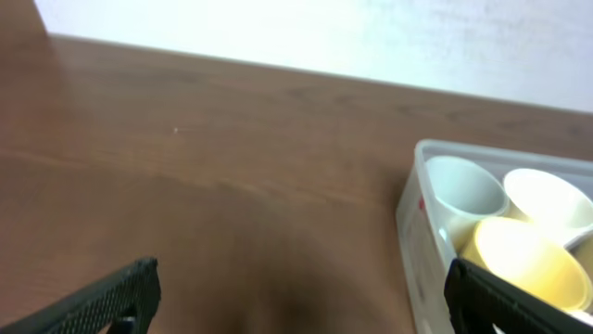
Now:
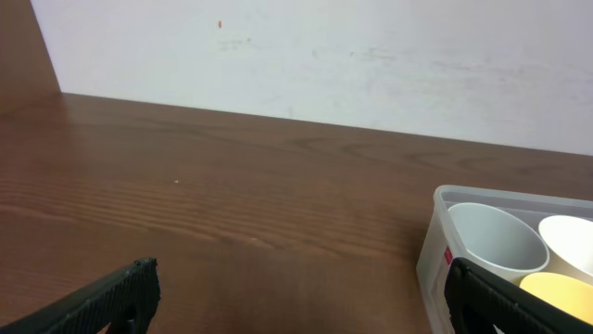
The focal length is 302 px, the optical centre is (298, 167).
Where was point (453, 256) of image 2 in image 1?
[423, 203]
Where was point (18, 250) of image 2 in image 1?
[33, 192]
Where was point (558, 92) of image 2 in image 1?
[555, 46]
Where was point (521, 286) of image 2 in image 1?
[477, 229]
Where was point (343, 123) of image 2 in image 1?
[338, 73]
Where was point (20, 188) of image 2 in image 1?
[25, 134]
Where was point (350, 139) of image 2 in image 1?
[344, 89]
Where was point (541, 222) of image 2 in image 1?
[507, 174]
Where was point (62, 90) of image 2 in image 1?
[48, 29]
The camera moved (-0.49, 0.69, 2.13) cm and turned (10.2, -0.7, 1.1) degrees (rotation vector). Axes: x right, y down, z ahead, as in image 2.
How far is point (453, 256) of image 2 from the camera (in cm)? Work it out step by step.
Same point in image 1: (423, 203)
Lens distortion: small
Corrected for the turn = (423, 203) rotated by (-10.2, 0.7, -1.1) degrees = (433, 257)
Disparity in x = 433 - 453 = -20 px
Pixels from centre = 433 - 298 = 135 px
Depth = (focal length * move right - pixels from centre * move ahead) / disparity = (302 * (-0.49) - 135 * 2.13) / (-20) = (-147.98 - 287.55) / (-20) = -435.53 / (-20) = 21.8 cm
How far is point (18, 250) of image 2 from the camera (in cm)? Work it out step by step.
Same point in image 1: (33, 192)
Lens distortion: small
Corrected for the turn = (33, 192) rotated by (-10.2, 0.7, -1.1) degrees = (32, 252)
Disparity in x = 32 - 18 = 14 px
Pixels from centre = 32 - 298 = -266 px
Depth = (focal length * move right - pixels from centre * move ahead) / disparity = (302 * (-0.49) - (-266) * 2.13) / 14 = (-147.98 - (-566.58)) / 14 = 418.6 / 14 = 29.9 cm
